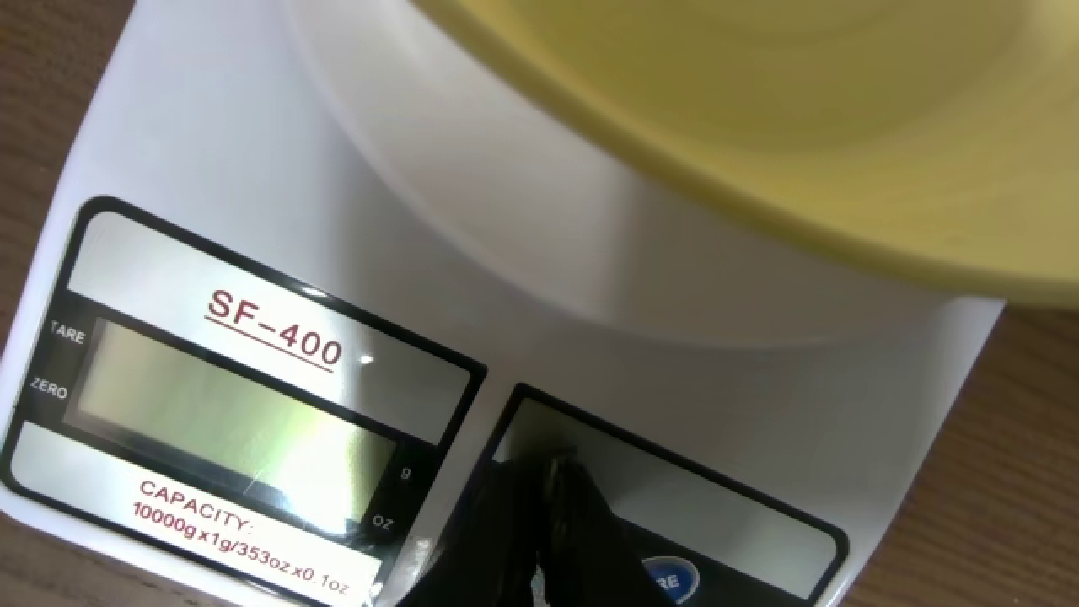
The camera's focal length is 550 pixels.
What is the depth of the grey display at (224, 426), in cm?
9.0
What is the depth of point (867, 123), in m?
0.085
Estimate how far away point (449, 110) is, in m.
0.078
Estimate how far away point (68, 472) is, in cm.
9.2
